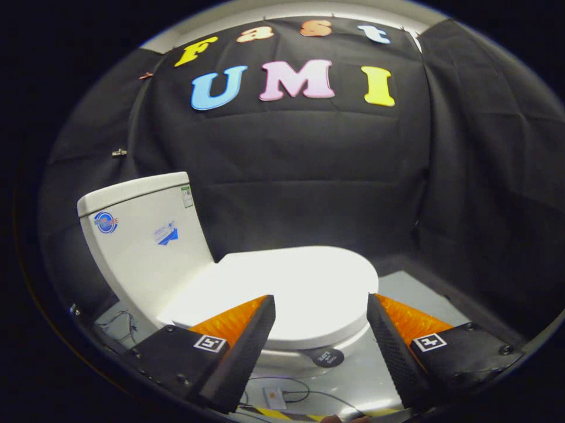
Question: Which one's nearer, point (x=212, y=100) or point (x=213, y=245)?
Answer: Point (x=212, y=100).

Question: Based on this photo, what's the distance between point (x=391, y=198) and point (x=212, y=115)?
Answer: 1096 millimetres.

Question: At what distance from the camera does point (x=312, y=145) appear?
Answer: 839 millimetres.

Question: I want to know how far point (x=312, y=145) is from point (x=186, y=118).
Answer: 737 millimetres.

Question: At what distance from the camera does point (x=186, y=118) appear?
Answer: 819 millimetres.

